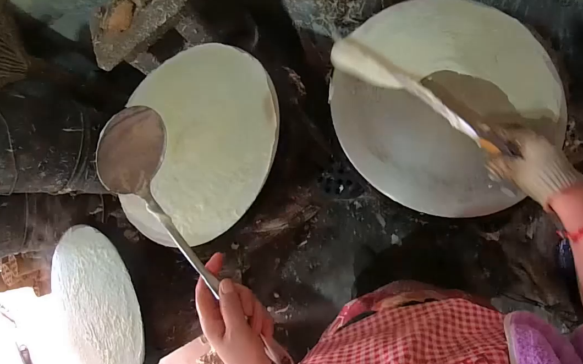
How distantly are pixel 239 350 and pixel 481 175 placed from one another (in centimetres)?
39.7

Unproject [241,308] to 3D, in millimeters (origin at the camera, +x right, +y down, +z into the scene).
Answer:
(-58, 135, 349)

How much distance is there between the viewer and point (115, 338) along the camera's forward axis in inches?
24.52

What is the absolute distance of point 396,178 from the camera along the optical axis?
0.48m

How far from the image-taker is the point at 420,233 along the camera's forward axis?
1238 millimetres

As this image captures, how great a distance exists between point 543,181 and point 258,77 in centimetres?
46.1

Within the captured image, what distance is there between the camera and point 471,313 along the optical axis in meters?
0.29

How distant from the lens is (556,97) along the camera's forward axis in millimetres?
403

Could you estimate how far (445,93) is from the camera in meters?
0.44

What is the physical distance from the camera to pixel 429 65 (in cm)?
46.6

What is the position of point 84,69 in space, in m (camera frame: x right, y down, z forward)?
(-1.113, -0.620, 1.469)

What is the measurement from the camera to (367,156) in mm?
496

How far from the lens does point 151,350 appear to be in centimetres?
65.2

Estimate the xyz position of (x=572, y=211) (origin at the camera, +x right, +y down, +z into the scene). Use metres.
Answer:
(0.290, 0.021, 0.263)
